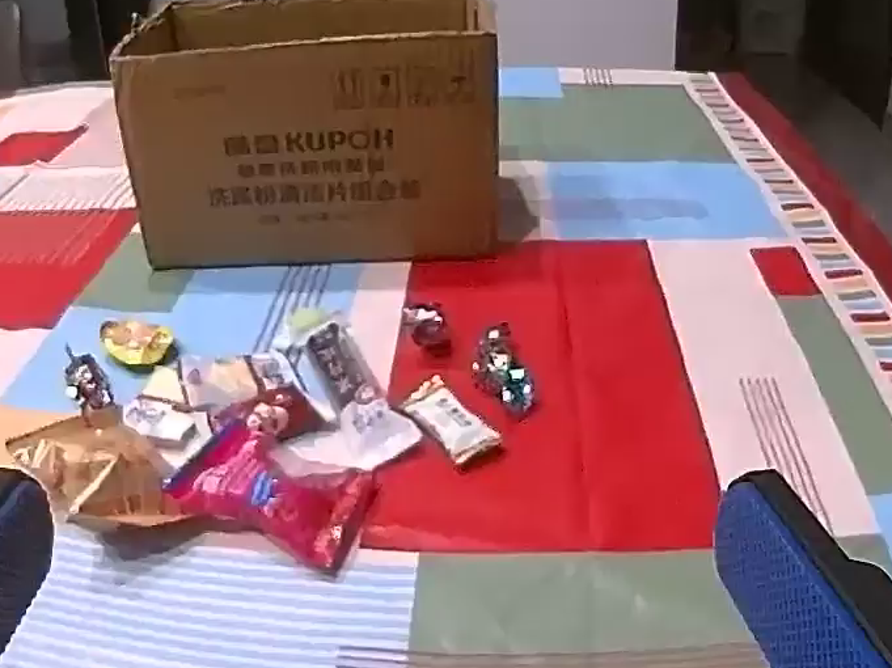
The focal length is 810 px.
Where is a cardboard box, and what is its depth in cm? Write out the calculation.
Location: (288, 126)
Opposite edges: (122, 135), (496, 118)
Apparent span = √((496 - 122)² + (135 - 118)²) = 374 px
Physical span ≈ 22.9 cm
Depth = focal length · physical span / apparent span = 810 · 22.9 / 374 = 49.6 cm
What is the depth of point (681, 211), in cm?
56.5
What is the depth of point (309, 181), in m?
0.495
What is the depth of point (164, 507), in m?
0.315
